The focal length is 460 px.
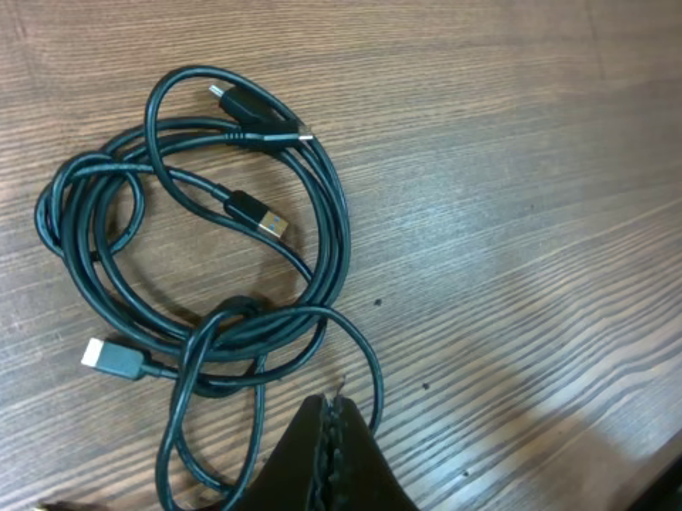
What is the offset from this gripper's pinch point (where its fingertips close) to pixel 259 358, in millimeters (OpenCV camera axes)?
(-41, 20, 147)

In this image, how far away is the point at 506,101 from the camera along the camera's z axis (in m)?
0.36

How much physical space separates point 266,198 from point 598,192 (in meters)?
0.30

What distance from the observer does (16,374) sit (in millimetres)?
206

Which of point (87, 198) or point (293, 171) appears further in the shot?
point (293, 171)

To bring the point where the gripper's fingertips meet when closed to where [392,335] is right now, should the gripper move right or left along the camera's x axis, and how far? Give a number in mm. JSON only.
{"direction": "right", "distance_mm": 36}

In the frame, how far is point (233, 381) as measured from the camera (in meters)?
0.23

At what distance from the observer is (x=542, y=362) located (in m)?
0.36

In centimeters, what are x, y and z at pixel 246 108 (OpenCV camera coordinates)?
(-5.1, -7.9, 24.8)

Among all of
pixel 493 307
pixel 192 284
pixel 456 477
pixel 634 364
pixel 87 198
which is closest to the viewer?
pixel 87 198

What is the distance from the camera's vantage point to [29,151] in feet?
0.70

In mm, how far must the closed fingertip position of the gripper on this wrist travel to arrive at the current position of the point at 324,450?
22

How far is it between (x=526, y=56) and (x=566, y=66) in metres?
0.05

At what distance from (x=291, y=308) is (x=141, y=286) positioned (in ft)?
0.26

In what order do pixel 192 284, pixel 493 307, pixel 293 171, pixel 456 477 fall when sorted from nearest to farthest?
1. pixel 192 284
2. pixel 293 171
3. pixel 456 477
4. pixel 493 307

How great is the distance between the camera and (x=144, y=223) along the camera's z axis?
0.771 ft

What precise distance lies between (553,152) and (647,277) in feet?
0.51

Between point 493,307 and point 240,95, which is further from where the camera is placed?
point 493,307

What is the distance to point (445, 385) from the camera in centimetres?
31.3

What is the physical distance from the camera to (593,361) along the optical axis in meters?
0.38

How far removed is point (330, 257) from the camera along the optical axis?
0.829ft

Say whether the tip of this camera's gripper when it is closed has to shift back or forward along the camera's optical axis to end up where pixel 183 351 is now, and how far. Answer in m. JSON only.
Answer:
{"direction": "forward", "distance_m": 0.119}

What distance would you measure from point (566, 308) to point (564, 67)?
0.675 ft

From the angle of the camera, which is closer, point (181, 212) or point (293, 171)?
point (181, 212)

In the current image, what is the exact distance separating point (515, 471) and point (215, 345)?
0.25m

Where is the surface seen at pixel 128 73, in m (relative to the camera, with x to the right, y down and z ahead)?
(-0.111, -0.095, 0.237)

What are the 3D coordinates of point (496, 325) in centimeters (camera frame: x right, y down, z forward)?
(11.3, 5.1, 33.7)
